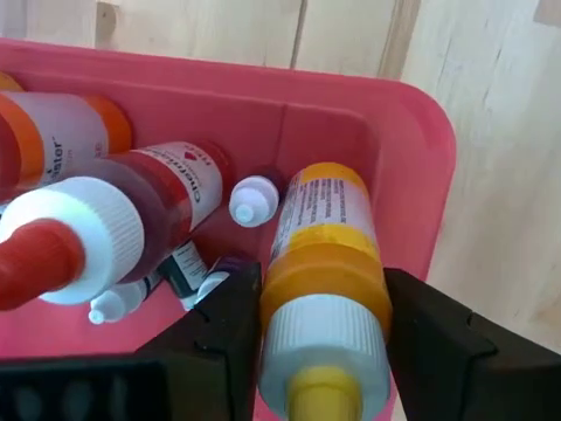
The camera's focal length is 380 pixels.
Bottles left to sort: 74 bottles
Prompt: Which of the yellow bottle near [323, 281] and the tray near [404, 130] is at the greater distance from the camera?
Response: The more distant is the tray.

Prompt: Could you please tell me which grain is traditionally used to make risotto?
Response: Short-grain rice, such as Arborio.

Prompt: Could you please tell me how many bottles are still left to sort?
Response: 74 bottles

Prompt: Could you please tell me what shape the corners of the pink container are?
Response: The corners of the pink container are rounded.

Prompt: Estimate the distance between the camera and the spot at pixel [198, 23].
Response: Approximately 15.9 cm.

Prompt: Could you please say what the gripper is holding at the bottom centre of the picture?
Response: It is a bottle with a ridged white cap and a yellow tip.

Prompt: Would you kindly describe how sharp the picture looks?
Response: Slightly soft and grainy.

